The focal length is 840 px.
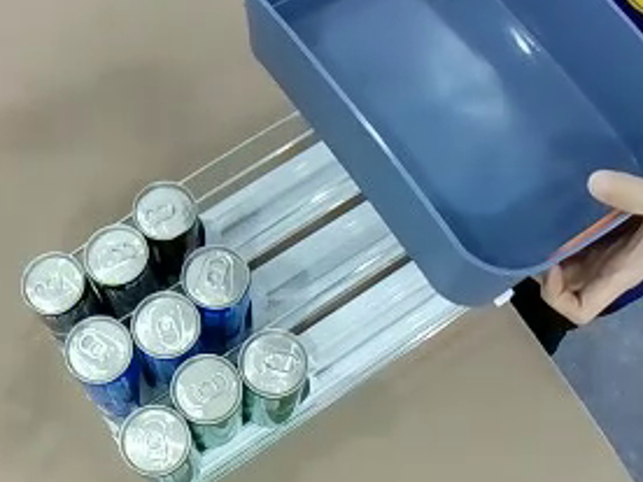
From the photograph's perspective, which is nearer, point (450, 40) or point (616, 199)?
point (616, 199)

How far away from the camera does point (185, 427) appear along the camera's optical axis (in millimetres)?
577

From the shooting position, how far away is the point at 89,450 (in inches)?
27.71

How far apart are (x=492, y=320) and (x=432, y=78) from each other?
279mm

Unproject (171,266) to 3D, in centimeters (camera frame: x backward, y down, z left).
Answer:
(-70.3, 2.1, 12.7)

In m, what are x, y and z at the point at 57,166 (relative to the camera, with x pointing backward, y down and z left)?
(-0.807, -0.078, 0.261)

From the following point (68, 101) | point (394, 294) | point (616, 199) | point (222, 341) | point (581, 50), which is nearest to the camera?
point (616, 199)

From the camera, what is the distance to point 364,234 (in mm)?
797

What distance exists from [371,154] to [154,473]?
0.270m

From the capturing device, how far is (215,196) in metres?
0.804

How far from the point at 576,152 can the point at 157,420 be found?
35.0cm

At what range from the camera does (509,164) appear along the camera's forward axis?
0.569m

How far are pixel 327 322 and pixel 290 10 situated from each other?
29.5cm

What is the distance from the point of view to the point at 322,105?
0.523 metres

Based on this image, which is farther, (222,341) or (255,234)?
(255,234)

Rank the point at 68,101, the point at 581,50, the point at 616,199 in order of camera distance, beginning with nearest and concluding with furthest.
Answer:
the point at 616,199 < the point at 581,50 < the point at 68,101

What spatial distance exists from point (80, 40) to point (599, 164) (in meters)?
0.564

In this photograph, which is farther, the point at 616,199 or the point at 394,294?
the point at 394,294

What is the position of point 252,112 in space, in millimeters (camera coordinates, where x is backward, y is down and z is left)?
(-845, -130, 68)

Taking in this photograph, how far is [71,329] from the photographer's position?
0.650 meters

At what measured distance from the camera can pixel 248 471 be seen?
0.709m

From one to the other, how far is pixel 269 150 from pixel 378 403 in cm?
27.2

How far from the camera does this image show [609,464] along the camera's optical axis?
73.8 cm
